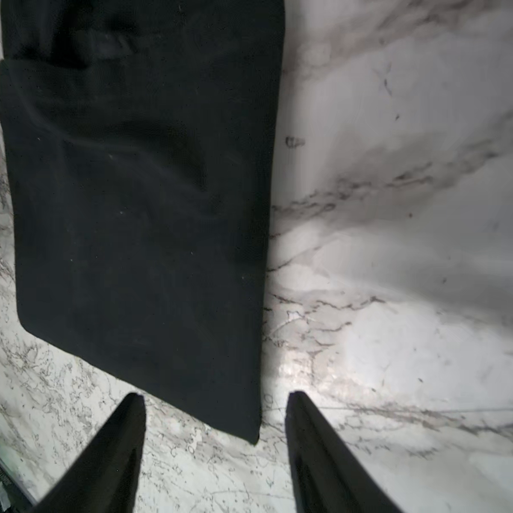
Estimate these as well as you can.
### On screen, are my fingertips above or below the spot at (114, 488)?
Above.

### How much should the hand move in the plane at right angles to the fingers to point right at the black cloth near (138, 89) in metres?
Left by 0.044 m, up by 0.091 m.

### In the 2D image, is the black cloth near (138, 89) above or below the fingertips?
Above.

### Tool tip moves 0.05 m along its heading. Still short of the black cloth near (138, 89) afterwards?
Yes.

